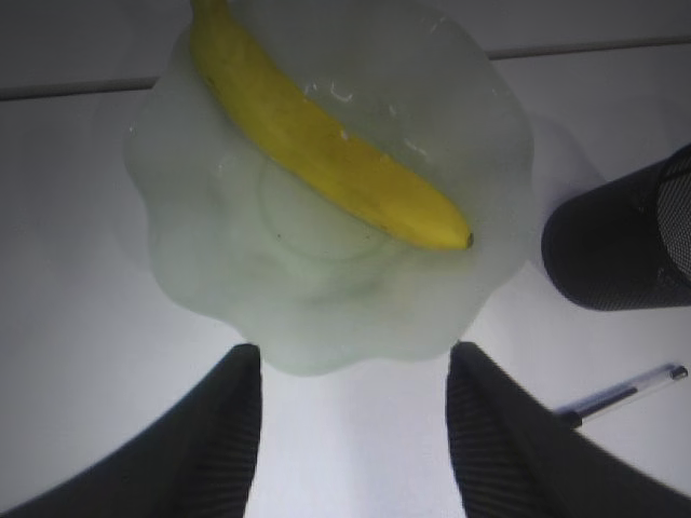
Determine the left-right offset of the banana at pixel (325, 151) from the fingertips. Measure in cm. 1.5 cm left.
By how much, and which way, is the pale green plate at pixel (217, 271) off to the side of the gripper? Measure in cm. 7.7 cm left.
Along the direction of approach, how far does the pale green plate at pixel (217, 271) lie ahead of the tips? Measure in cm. 17.6 cm.
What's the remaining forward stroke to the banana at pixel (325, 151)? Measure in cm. 19.5 cm.
